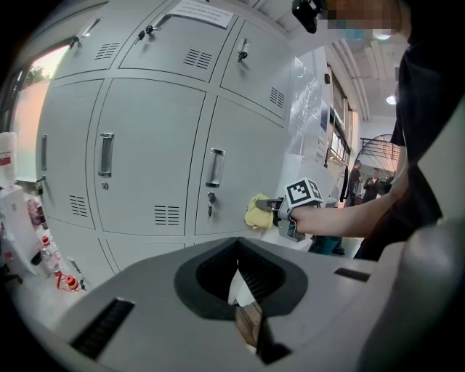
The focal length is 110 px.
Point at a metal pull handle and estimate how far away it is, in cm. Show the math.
Position in the image: (216, 155)
Edges: (212, 186), (218, 150)
Size in pixels = √((218 − 212)² + (186 − 150)²) = 36 px
Actual size ≈ 10.4 cm
Distance = focal length × actual size ÷ size in pixels = 110 × 10.4 ÷ 36 = 31.8 cm
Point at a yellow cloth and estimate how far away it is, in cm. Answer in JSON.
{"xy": [257, 219], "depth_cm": 35.6}
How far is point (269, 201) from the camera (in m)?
0.318
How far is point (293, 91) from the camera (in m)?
0.438
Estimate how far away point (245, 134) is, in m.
0.314
